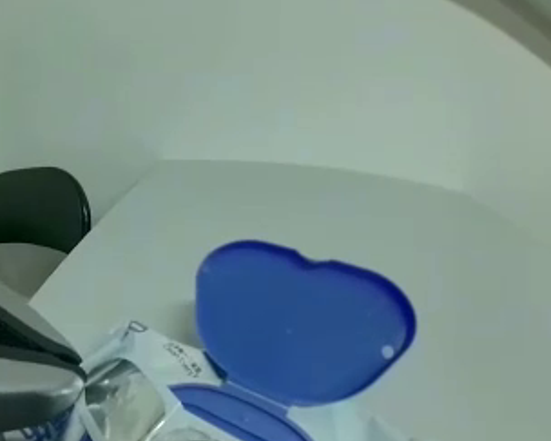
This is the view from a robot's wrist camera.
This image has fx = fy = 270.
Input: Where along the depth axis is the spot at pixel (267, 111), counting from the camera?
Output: 720 millimetres.
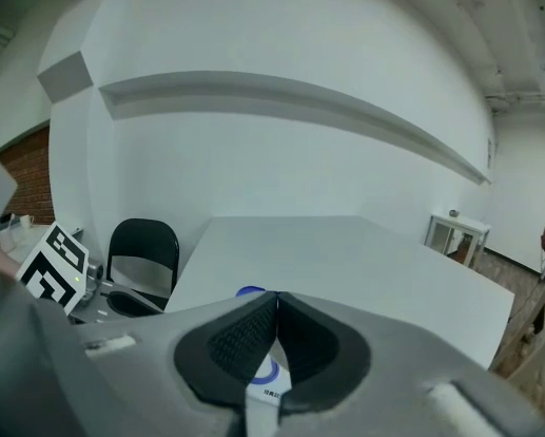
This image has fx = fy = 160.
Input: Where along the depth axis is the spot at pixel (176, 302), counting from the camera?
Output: 295 millimetres.
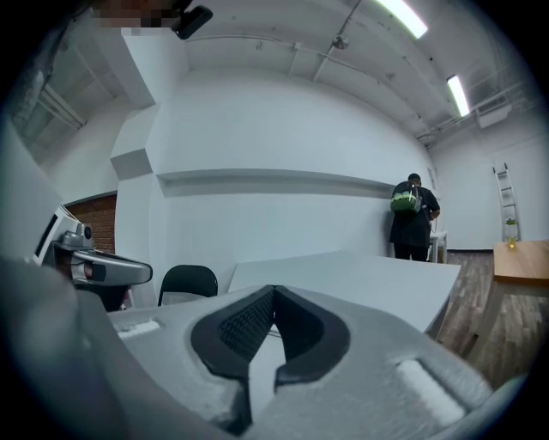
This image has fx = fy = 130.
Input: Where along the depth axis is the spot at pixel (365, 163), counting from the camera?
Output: 1201 millimetres.
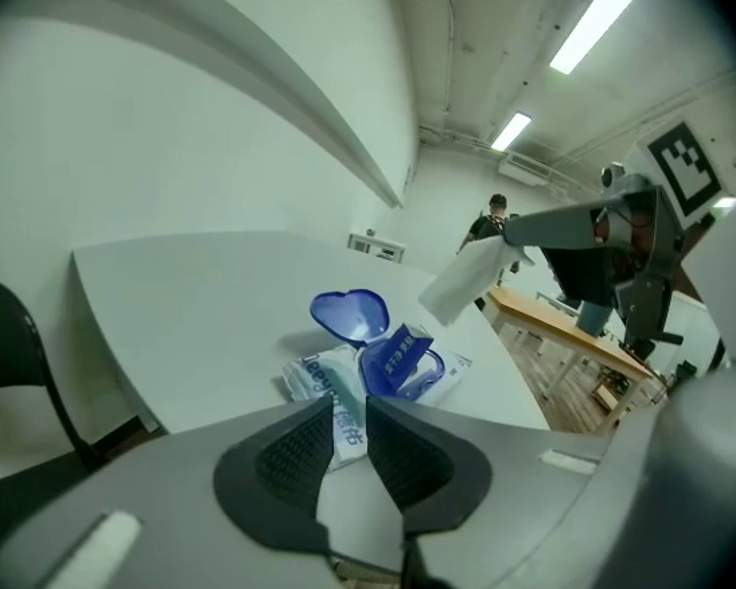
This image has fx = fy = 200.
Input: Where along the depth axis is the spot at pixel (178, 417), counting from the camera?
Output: 95 millimetres.
